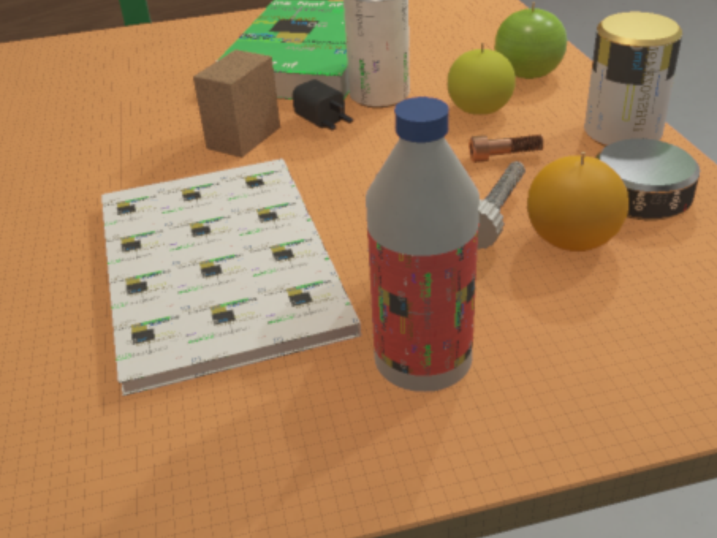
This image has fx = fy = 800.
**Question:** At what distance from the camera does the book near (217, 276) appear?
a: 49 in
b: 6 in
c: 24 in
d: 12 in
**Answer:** c

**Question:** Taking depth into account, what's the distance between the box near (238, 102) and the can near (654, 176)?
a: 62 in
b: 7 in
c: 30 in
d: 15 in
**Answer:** d

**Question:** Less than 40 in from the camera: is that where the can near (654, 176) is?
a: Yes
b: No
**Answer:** a

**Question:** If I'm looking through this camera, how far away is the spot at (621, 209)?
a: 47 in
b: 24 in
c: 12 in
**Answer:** b

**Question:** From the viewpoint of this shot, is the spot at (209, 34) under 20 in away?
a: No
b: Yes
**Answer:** a

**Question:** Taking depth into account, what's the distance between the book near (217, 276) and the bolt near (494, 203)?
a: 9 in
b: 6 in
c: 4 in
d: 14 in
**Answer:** a

